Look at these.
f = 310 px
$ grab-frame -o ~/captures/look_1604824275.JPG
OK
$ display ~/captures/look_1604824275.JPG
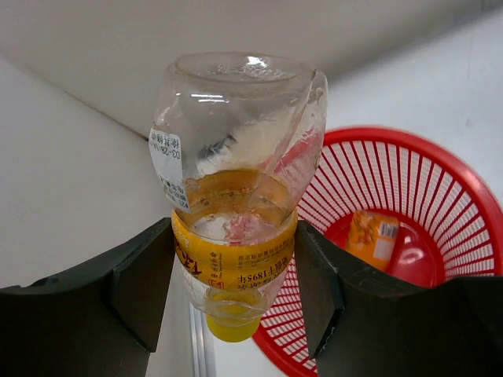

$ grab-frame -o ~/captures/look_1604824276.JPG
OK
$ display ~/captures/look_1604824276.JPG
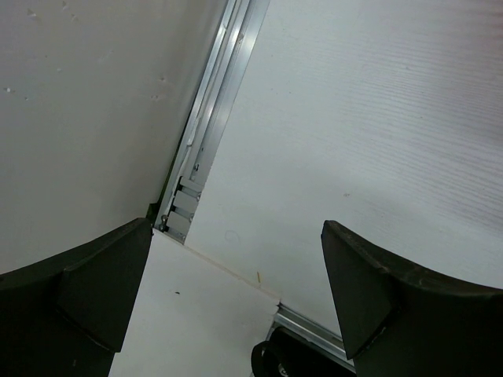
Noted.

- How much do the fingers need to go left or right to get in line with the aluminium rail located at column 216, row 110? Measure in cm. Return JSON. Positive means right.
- {"right_cm": -3}
